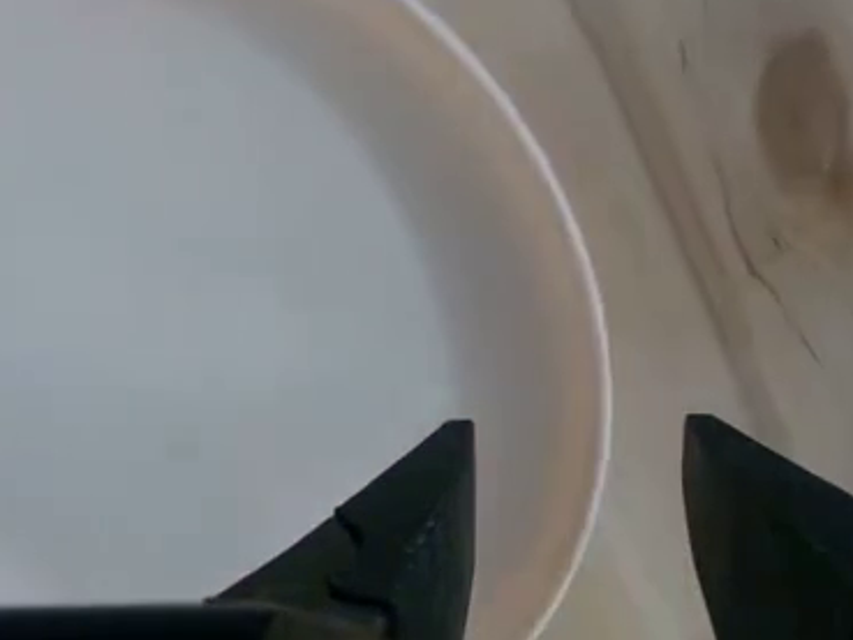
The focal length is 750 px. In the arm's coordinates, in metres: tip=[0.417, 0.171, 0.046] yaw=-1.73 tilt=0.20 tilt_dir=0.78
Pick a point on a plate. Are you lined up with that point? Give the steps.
Plate: at (169, 250)
Spot straight below the gripper: (597, 379)
Gap right in the picture ~ -0.092 m
Gap up in the picture ~ 0.021 m
Picture right, in the arm's axes = (cos(yaw), sin(yaw)) = (cos(-1.73), sin(-1.73)) = (-0.159, -0.987)
Picture up, in the arm's axes = (-sin(yaw), cos(yaw)) = (0.987, -0.159)
Move = gap right * picture right + gap up * picture up = -0.092 * (-0.159, -0.987) + 0.021 * (0.987, -0.159) = (0.035, 0.087) m
Goal = tip + move = (0.417, 0.171) + (0.035, 0.087) = (0.452, 0.258) m
Length of the move = sqrt(0.035**2 + 0.087**2) = 0.094 m
Lined up (within 0.02 m)? 0.094 >= 0.02, so no
